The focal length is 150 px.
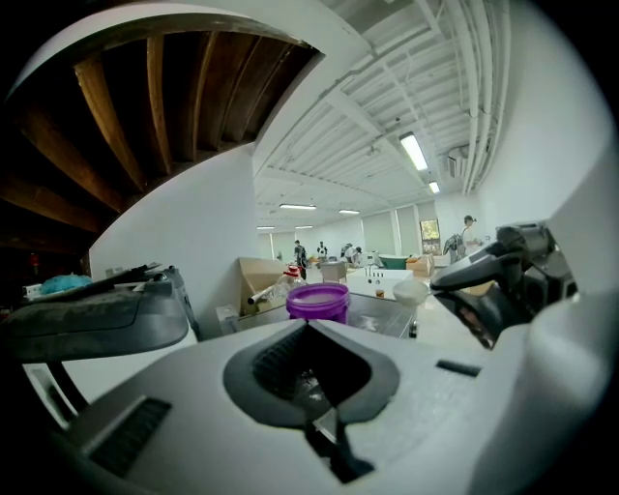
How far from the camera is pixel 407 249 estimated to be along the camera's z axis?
491.0cm

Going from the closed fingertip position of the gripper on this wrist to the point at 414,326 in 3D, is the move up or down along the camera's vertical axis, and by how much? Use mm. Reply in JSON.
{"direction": "down", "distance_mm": 216}

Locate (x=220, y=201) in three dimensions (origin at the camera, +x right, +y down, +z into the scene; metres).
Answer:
(-0.883, -0.468, 1.324)

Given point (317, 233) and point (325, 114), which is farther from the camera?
point (317, 233)

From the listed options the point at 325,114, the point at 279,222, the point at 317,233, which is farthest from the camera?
the point at 317,233

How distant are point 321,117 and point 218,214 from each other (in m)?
1.575

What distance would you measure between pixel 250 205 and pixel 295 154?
117.5 cm

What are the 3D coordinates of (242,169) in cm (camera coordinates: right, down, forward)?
(-74.0, -89.6, 148.2)

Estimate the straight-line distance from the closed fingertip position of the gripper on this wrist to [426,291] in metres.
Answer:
0.133

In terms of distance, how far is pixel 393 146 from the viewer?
161.4 centimetres

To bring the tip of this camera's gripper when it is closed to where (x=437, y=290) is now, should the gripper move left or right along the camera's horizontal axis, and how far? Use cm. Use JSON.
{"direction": "right", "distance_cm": 13.8}

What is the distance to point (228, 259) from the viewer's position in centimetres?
137.4

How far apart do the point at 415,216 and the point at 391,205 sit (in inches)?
38.56

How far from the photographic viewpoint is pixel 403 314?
16.94 inches

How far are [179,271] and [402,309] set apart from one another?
161.2cm

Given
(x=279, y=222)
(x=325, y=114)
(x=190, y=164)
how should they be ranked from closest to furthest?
1. (x=190, y=164)
2. (x=325, y=114)
3. (x=279, y=222)

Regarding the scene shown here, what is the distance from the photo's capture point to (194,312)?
43.33 inches

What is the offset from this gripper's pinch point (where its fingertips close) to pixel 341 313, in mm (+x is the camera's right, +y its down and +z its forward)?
(70, 94, 191)

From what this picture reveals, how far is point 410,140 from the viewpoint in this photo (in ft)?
4.183

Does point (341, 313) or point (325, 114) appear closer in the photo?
point (341, 313)

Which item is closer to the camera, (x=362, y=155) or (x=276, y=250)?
(x=362, y=155)

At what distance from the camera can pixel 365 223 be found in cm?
570.2

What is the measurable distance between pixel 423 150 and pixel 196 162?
3263mm

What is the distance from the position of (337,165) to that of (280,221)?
300.9 centimetres

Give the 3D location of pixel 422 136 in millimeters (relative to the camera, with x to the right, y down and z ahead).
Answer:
(1695, -1629, 1495)

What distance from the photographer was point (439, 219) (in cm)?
390.5

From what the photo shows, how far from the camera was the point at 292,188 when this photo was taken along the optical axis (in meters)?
3.235
